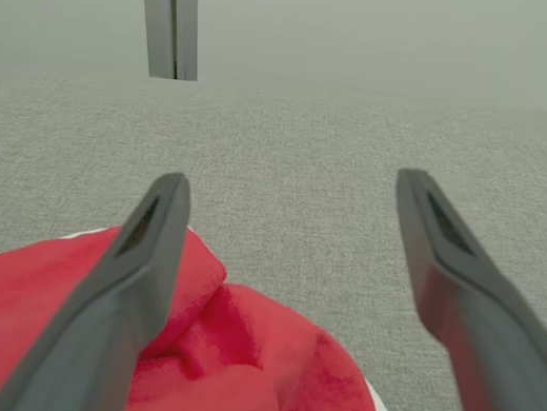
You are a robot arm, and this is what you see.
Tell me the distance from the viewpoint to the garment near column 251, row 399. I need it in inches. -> The distance from the camera to the garment near column 251, row 399 is 5.9in.
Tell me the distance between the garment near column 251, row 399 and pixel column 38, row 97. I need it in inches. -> The real-world distance between the garment near column 251, row 399 and pixel column 38, row 97 is approximately 14.2in.
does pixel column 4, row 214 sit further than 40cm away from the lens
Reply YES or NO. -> NO
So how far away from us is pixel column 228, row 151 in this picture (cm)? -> The z-distance from the camera to pixel column 228, row 151 is 37.1cm.
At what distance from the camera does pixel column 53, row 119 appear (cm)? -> The camera sees pixel column 53, row 119 at a depth of 38.9cm.
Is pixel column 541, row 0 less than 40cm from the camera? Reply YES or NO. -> NO
